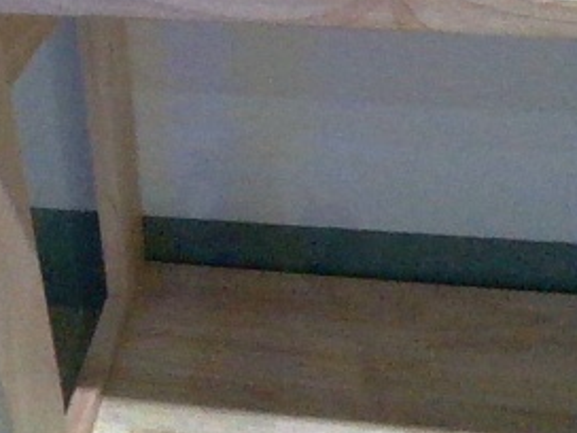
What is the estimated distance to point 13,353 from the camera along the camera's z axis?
44.8cm

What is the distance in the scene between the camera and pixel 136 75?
2.215ft

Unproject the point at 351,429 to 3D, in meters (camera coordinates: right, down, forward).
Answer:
(0.045, 0.158, 0.655)

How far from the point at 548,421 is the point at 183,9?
487 millimetres

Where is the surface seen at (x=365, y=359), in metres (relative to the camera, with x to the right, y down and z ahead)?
(0.061, 0.114, 0.707)

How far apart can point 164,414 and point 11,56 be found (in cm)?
34.6

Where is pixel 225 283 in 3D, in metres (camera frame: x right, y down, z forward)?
(-0.057, 0.058, 0.760)

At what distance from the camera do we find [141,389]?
67.1cm

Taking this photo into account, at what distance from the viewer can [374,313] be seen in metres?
0.744

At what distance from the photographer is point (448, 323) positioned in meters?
0.739

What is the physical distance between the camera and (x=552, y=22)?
301mm

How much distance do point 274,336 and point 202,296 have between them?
2.96 inches

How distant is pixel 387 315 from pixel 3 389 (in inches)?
15.01

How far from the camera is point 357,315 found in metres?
0.741

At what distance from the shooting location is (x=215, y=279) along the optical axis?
764 millimetres

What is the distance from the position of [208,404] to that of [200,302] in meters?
0.104

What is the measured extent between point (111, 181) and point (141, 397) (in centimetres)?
17.1

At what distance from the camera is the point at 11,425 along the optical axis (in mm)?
460
